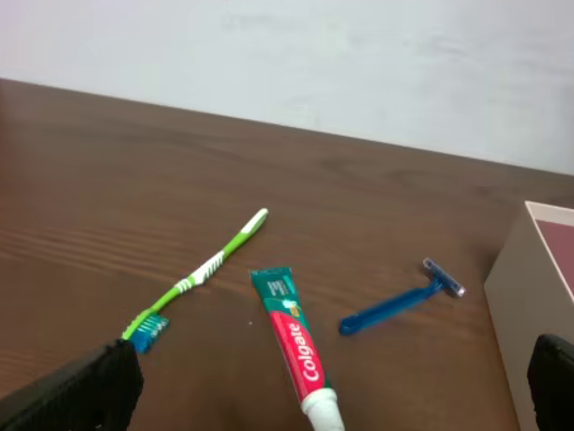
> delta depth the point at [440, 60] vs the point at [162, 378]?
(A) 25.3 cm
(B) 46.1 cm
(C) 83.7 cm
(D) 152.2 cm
(A)
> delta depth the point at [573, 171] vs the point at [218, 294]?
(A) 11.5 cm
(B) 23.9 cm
(B)
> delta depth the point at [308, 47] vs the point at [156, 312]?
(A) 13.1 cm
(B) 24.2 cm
(B)
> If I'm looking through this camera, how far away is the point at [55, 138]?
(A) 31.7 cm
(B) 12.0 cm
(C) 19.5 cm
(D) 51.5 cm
(D)
